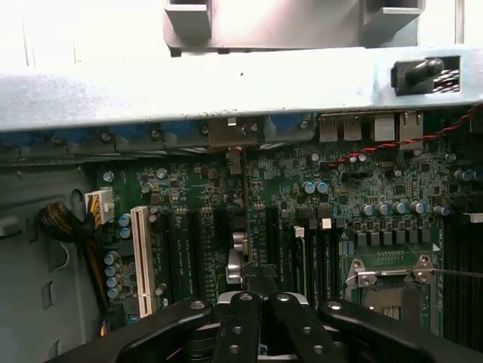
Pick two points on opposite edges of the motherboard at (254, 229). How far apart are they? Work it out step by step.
True size ≈ 27.5 cm
Edges: (103, 235), (444, 222)
Apparent size = √((444 - 103)² + (235 - 222)²) = 341 px
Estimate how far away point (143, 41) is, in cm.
24.2
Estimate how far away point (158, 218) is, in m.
0.230
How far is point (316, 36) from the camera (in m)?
0.242
